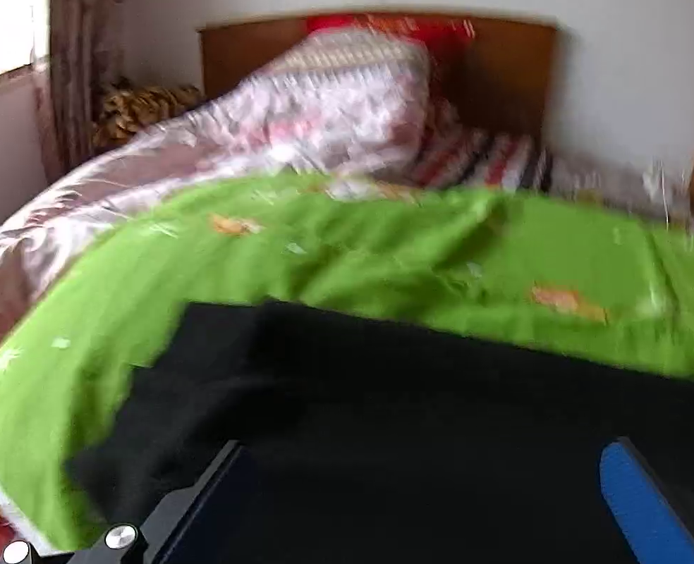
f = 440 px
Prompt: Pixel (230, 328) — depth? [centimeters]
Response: 23.2 centimeters

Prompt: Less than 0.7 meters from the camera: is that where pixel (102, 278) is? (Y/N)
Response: Y

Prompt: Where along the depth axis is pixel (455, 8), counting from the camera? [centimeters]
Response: 131.0 centimeters

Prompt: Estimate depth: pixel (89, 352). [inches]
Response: 10.5 inches

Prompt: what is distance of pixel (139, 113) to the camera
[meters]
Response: 1.536 meters

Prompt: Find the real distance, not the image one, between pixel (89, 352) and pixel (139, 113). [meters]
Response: 1.611 meters

